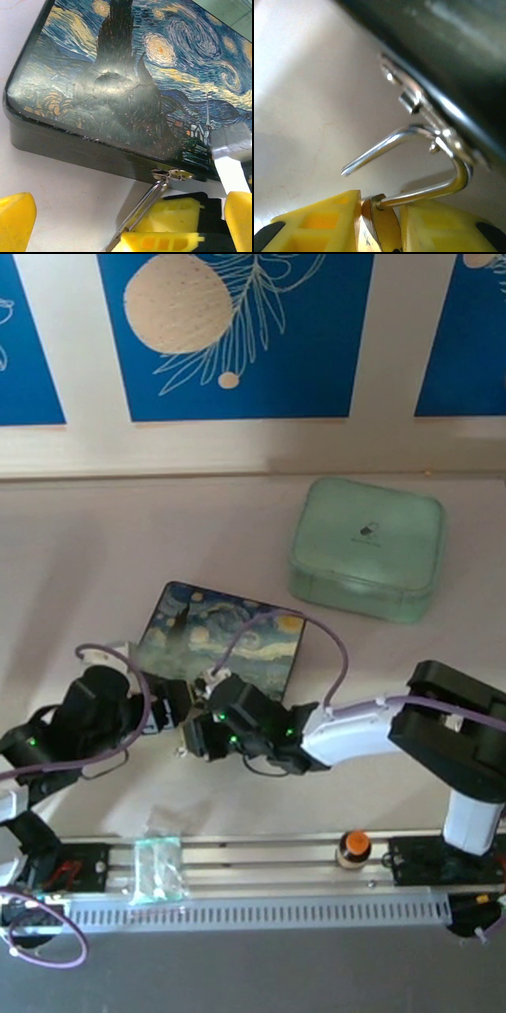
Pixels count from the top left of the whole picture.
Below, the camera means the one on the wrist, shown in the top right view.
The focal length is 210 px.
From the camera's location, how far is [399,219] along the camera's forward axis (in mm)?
97

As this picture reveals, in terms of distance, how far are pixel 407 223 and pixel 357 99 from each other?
0.290 feet

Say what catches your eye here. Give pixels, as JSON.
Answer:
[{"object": "hasp", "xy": [421, 110]}]

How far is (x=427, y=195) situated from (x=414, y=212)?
12 millimetres

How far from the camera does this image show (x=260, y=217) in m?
0.163

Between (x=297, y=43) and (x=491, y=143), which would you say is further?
(x=297, y=43)

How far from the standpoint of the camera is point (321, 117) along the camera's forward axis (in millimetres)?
151

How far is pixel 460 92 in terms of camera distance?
0.084 meters

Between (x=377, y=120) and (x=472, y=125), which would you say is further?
(x=377, y=120)

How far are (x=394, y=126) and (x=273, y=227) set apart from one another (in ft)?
0.254

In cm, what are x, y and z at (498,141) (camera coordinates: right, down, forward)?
(4.2, 0.6, 7.3)

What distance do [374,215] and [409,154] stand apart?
0.039 meters

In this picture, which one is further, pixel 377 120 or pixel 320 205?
pixel 377 120

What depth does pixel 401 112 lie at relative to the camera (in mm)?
120

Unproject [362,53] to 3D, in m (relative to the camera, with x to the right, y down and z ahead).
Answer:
(-0.012, -0.051, 0.144)

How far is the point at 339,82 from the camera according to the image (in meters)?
0.149

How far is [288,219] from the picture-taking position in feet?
0.215

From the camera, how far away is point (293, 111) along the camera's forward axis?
0.169 metres
